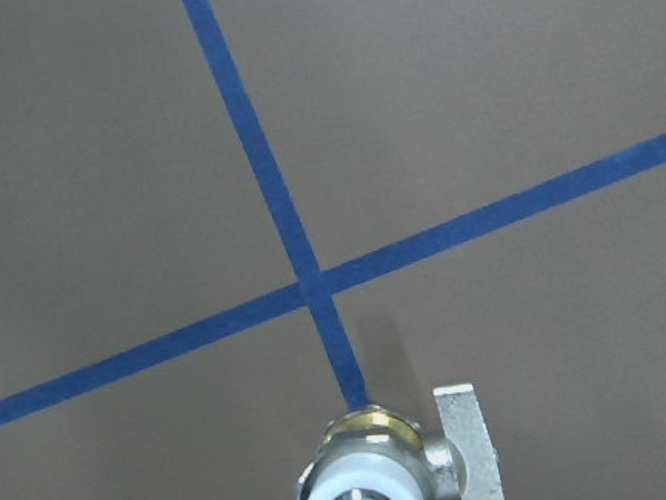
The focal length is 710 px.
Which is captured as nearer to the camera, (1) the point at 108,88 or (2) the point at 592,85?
(2) the point at 592,85

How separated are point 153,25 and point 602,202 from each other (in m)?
0.19

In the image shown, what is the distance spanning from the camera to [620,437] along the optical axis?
0.879 ft

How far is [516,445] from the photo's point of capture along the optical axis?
27.2 centimetres

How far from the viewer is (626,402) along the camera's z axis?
0.27m

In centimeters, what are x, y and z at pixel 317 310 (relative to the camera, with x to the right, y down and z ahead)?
(-0.6, 2.4, 28.3)

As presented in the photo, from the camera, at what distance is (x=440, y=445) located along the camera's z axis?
0.22 meters

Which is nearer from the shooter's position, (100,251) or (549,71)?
(549,71)

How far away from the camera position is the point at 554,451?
10.66 inches

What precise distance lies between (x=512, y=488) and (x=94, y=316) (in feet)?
0.59

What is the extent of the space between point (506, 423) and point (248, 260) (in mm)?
119

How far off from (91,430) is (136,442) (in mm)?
20

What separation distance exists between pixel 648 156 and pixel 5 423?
28.1 cm

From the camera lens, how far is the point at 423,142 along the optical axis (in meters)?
0.28

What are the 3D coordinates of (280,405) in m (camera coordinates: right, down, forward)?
(-0.021, 0.062, 0.284)

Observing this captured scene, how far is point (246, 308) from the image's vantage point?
0.939 feet

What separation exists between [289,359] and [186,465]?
0.202 feet

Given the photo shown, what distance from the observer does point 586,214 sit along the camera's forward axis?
270mm

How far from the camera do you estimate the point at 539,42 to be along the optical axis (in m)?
0.27

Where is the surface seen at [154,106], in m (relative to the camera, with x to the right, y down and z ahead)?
(-0.074, -0.059, 0.292)
